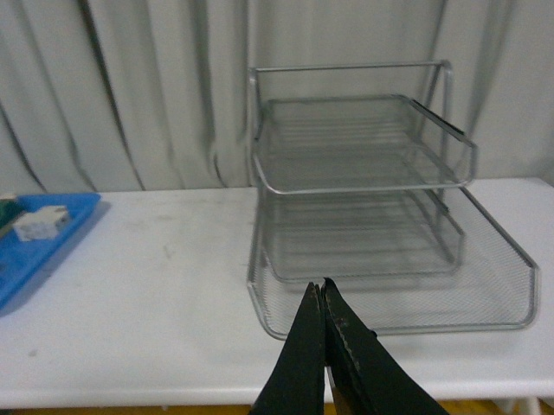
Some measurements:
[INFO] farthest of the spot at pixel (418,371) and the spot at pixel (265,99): The spot at pixel (265,99)
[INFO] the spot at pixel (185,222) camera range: 0.625 m
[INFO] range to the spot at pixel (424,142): 0.643 m
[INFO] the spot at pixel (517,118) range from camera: 0.620 m
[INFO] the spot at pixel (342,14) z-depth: 0.555 m
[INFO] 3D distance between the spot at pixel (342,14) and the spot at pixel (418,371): 0.528 m
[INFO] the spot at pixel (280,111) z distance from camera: 0.643 m
